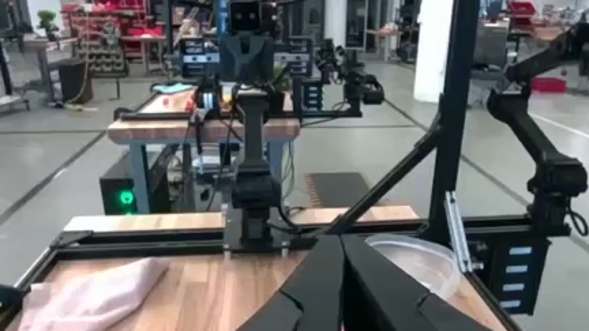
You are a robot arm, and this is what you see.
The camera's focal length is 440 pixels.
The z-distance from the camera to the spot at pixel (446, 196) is 0.8 metres.
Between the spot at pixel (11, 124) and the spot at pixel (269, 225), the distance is 5.4 metres.
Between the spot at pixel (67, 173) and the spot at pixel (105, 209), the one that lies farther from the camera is the spot at pixel (67, 173).
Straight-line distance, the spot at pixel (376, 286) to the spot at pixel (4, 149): 5.1 metres.
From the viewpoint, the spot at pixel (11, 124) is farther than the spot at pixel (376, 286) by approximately 5.1 metres.
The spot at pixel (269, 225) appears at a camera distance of 0.8 metres.
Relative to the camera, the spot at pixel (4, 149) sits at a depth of 4.3 metres.
